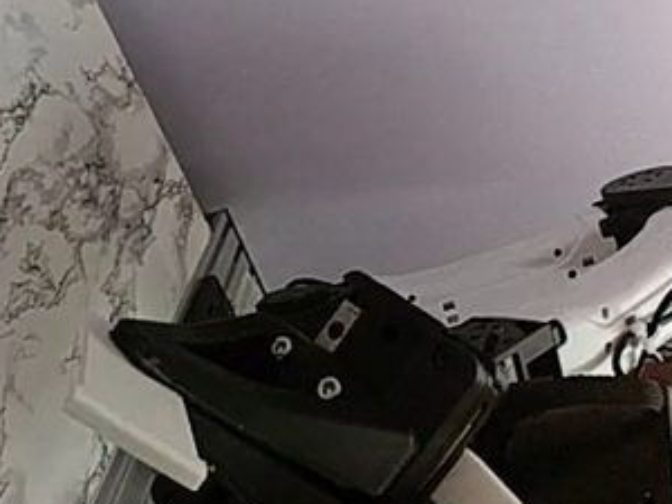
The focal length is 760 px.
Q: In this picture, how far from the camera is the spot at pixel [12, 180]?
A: 0.437 m
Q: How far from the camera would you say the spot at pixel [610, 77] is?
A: 0.684 m
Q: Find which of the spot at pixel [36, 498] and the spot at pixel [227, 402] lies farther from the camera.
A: The spot at pixel [36, 498]
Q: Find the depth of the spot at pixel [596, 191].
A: 0.731 m
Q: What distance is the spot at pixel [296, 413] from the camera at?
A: 0.172 m
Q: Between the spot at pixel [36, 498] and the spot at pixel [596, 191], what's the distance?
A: 0.587 m
